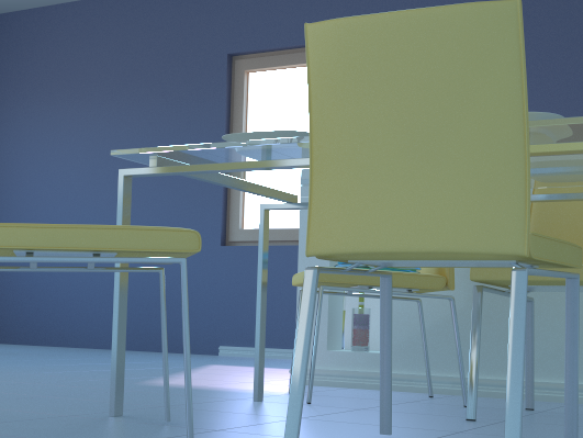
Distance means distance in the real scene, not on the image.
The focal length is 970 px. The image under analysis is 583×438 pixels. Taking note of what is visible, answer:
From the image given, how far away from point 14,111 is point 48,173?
1.99 ft

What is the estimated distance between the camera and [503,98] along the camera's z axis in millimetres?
1453

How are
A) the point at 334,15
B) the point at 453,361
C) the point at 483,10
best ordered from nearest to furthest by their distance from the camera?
the point at 483,10
the point at 453,361
the point at 334,15

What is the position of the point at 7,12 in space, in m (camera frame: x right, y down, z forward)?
(-2.15, -1.55, 7.48)

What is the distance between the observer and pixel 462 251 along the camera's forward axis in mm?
1459

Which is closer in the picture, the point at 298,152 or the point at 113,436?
the point at 113,436

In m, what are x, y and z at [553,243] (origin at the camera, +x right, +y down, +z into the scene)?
(0.43, 0.04, 1.58)

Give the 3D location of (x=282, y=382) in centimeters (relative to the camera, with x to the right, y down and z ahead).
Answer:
(-3, 61, 361)

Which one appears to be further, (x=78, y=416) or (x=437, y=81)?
(x=78, y=416)

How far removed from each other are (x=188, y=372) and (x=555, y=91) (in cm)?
419

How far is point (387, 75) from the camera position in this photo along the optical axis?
4.96 ft

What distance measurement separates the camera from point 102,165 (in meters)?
6.89

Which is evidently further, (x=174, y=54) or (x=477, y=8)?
(x=174, y=54)

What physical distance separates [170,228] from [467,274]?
1759 millimetres

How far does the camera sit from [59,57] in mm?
7182

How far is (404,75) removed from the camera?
1499mm

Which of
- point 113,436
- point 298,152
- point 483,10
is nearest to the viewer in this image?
point 483,10

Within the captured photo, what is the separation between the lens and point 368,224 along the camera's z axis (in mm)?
1529

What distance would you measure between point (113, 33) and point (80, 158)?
2.98ft

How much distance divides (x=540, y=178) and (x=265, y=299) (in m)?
0.85

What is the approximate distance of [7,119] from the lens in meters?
7.37

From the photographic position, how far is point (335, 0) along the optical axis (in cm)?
614

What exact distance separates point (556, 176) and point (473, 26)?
0.89 meters
